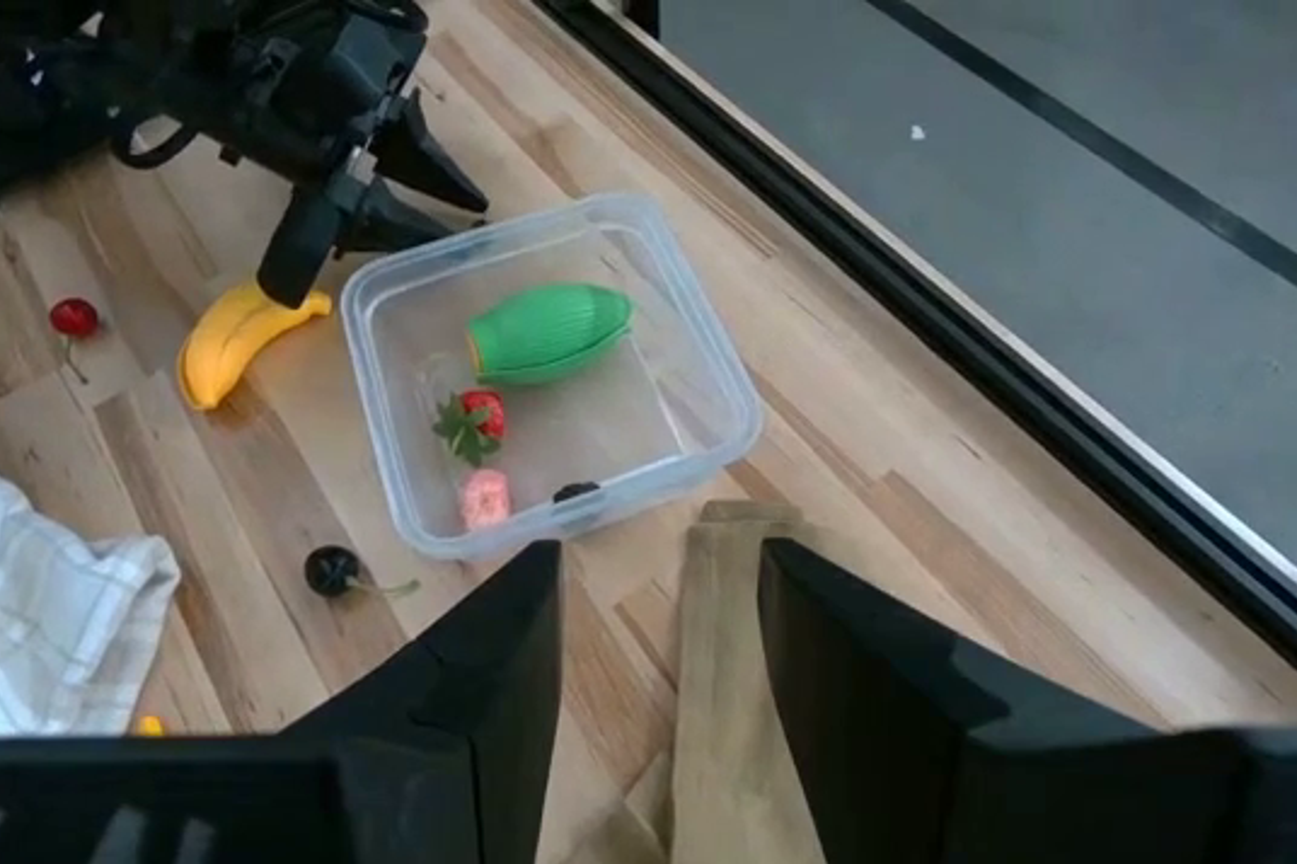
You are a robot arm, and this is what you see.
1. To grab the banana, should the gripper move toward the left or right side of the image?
left
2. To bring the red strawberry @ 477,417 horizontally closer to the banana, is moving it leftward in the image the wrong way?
no
